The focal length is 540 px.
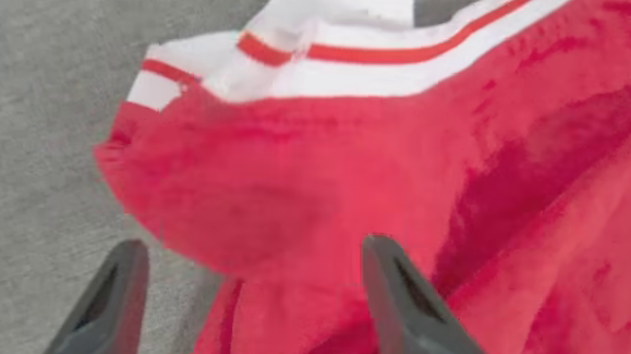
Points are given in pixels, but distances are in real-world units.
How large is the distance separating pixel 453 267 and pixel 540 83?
0.066m

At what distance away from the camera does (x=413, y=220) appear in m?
0.155

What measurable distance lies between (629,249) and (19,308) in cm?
19.7

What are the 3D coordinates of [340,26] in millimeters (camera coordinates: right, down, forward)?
(7, -40, 145)

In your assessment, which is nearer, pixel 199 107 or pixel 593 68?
pixel 199 107

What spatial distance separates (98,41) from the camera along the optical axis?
6.17 inches

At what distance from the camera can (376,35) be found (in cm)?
14.8

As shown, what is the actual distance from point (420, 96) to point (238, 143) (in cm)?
5.6

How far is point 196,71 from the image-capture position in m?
0.148

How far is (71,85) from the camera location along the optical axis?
0.515 ft

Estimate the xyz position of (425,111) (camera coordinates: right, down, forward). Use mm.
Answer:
(32, -19, 160)

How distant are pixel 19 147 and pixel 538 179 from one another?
16.3cm

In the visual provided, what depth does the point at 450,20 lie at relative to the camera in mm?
174

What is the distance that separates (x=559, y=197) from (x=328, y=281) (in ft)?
0.242

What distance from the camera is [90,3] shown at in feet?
0.508

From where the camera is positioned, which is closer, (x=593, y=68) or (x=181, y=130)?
(x=181, y=130)

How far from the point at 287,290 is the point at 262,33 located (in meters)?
0.073

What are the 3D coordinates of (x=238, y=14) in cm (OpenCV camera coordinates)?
(-2.4, -5.0, 16.3)

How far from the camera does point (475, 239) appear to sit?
0.566 ft

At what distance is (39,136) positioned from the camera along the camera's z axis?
15.7 cm
